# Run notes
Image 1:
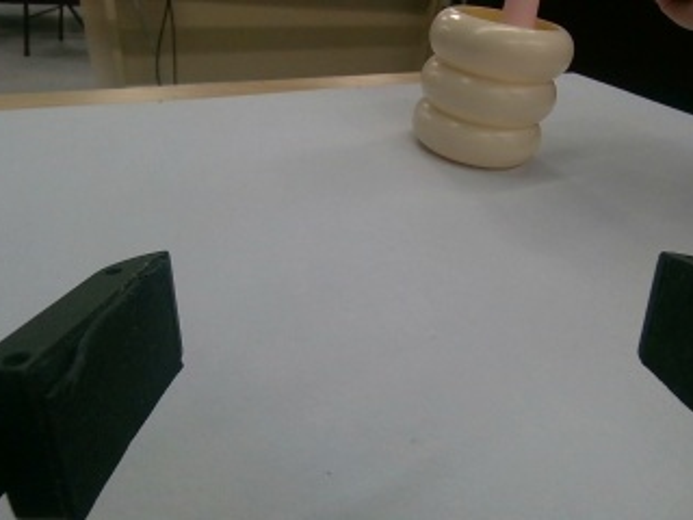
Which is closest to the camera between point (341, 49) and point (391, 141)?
point (391, 141)
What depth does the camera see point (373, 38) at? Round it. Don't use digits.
sixty-five inches
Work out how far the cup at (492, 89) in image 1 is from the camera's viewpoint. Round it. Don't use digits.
thirteen inches
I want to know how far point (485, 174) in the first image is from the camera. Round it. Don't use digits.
fourteen inches
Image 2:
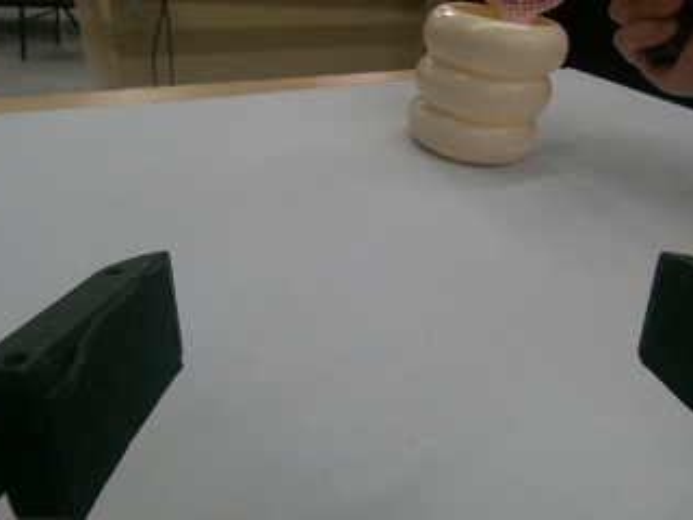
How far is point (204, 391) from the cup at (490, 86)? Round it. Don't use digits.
eleven inches
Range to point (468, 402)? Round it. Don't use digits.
seven inches
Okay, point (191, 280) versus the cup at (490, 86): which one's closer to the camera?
point (191, 280)
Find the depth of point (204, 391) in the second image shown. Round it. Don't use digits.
seven inches
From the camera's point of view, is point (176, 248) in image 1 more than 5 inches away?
yes
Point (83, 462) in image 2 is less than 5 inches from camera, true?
yes
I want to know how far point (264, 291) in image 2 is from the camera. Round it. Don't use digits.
nine inches
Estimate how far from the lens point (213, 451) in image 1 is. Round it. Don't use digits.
six inches
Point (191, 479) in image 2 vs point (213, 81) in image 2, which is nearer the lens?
point (191, 479) in image 2
